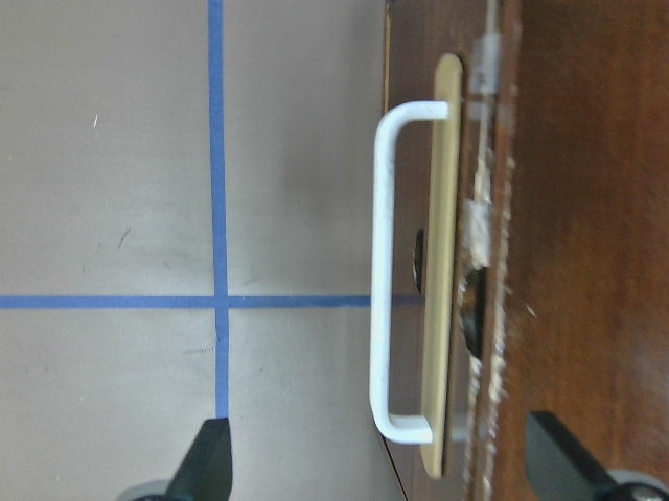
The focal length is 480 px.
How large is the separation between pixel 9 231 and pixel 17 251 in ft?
0.050

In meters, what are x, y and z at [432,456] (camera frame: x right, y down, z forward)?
(0.046, 0.099, 0.235)

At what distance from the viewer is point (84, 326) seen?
1.222ft

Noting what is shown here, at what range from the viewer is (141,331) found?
0.379 meters

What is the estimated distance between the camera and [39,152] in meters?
0.343

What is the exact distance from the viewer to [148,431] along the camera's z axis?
1.300 ft

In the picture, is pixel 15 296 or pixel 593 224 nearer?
pixel 593 224

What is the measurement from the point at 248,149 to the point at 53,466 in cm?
30.1

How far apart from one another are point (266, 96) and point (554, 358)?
0.265 m

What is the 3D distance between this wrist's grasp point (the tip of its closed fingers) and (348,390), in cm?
25.8

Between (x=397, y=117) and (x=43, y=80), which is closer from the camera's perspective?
(x=397, y=117)

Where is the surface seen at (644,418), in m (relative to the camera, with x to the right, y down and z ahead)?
(0.127, 0.069, 0.200)

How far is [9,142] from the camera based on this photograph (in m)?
0.339

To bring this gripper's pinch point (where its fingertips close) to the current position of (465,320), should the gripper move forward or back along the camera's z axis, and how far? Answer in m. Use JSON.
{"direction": "forward", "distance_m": 0.044}

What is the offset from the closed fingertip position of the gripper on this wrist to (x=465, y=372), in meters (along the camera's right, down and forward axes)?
(0.042, -0.007, 0.045)

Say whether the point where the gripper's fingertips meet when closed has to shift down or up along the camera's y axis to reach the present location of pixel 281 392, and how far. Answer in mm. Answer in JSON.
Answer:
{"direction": "down", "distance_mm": 60}

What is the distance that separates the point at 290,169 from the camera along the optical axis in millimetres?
367

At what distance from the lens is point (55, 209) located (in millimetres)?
352

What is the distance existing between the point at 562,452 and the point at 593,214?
9.3 centimetres

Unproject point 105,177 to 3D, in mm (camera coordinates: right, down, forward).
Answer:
(-169, -54, 352)

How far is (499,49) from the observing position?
0.171m

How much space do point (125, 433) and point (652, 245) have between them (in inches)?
15.35

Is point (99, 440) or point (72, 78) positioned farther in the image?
point (99, 440)

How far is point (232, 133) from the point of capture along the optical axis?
1.170 feet

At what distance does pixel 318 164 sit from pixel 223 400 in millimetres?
207

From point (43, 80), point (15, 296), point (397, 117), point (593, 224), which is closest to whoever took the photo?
point (593, 224)

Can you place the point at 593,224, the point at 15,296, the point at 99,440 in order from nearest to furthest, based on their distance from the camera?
the point at 593,224
the point at 15,296
the point at 99,440
